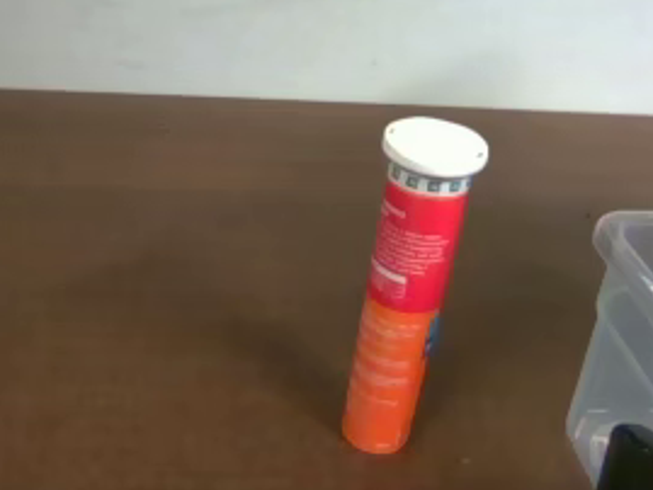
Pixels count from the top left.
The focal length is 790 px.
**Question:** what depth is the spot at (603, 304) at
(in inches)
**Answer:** 12.4 inches or so.

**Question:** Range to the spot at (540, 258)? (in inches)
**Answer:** 18.6 inches, roughly.

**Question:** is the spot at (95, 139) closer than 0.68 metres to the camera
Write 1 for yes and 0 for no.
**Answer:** 1

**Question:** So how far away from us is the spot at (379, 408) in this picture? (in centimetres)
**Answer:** 31.9 centimetres or so.

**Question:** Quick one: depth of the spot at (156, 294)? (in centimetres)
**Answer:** It's about 39.9 centimetres away.

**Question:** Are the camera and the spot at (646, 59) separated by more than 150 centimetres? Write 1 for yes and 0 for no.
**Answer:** 0

